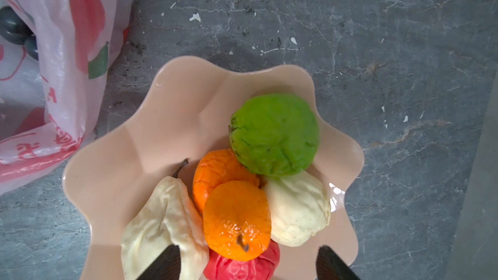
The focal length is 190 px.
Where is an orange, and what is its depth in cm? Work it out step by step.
Location: (237, 221)
Endpoints: (203, 221), (270, 221)
Span in the image = 270 − 203 = 67 px
Real span ≈ 4.9 cm
Depth = focal length × real span ÷ span in the image = 190 × 4.9 ÷ 67 = 13.9 cm
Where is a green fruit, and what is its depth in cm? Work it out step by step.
Location: (274, 132)
Endpoints: (230, 140), (319, 130)
Span in the image = √((319 − 230)² + (140 − 130)²) = 90 px
Real span ≈ 6.8 cm
Depth = focal length × real span ÷ span in the image = 190 × 6.8 ÷ 90 = 14.4 cm
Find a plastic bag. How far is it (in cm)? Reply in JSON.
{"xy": [62, 96], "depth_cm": 10.8}
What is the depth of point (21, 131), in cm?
16.9
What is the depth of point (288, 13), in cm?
22.5
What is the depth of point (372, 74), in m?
0.27
